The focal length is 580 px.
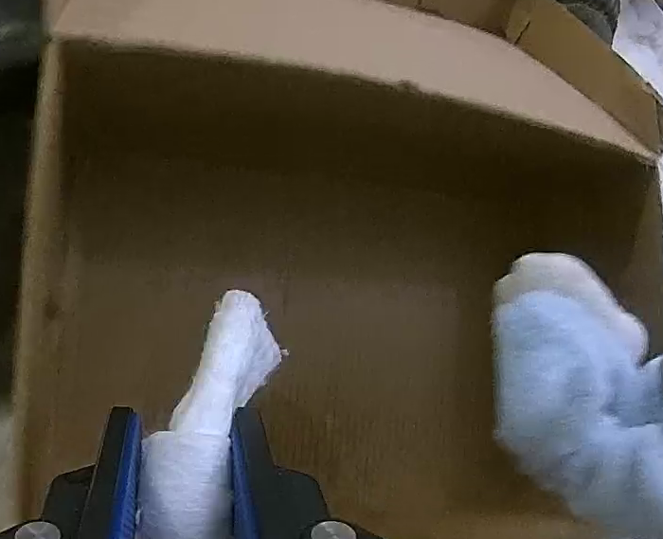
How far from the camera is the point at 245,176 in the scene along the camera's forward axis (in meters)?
0.29

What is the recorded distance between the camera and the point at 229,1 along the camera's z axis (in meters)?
0.24

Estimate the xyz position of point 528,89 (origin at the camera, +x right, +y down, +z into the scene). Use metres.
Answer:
(0.103, -0.087, 0.272)

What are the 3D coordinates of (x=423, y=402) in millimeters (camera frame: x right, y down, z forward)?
(52, 70, 309)

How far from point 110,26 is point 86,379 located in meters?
0.15

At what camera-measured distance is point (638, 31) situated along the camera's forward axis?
777mm

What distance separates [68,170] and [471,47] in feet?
0.74

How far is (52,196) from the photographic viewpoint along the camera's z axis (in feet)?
0.60

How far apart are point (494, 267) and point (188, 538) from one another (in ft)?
0.91

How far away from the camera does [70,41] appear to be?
163 mm

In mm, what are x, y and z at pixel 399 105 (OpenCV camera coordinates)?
(28, -62, 220)

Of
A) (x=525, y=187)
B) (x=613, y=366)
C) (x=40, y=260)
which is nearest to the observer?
(x=40, y=260)

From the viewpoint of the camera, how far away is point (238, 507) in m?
0.10

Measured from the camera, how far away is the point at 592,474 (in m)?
0.17

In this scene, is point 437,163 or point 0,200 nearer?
point 0,200

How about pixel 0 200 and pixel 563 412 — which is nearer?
pixel 563 412

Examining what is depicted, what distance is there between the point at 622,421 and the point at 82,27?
0.730 feet

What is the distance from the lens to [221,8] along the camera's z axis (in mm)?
229

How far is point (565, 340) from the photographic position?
188 millimetres

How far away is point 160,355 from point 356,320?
0.10 meters

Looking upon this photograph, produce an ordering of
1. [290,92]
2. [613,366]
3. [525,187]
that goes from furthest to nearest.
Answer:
[525,187] > [290,92] > [613,366]

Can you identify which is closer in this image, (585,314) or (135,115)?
(585,314)

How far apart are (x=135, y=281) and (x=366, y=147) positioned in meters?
0.12
